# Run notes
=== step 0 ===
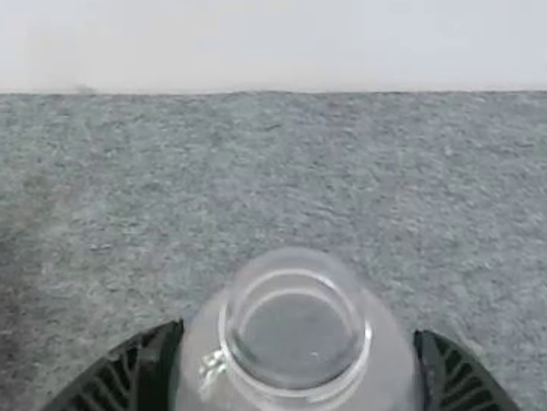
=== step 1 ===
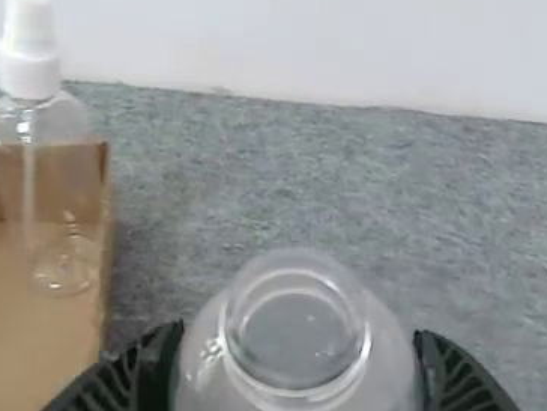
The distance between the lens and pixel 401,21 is 0.48 m.
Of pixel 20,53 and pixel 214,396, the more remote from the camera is pixel 20,53.
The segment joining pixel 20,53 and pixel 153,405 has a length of 0.20 m.
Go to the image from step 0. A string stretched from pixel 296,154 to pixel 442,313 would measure 0.16 m.
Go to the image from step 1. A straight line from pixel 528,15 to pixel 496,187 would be 0.12 m long.
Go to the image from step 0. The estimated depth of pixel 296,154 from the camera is 0.47 m.
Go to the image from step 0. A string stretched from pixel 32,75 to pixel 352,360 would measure 0.45 m.
